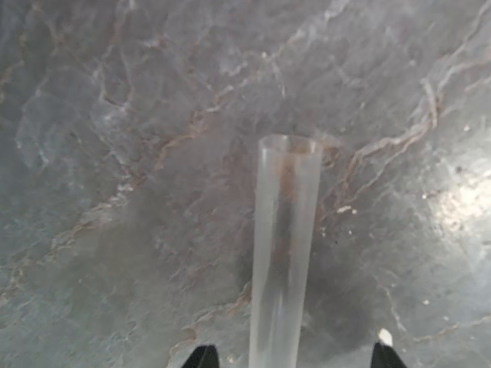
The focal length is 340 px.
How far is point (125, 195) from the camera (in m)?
0.103
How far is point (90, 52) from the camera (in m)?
0.090
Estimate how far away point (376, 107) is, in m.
0.083
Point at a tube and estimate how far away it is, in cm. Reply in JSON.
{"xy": [291, 155], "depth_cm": 9.0}
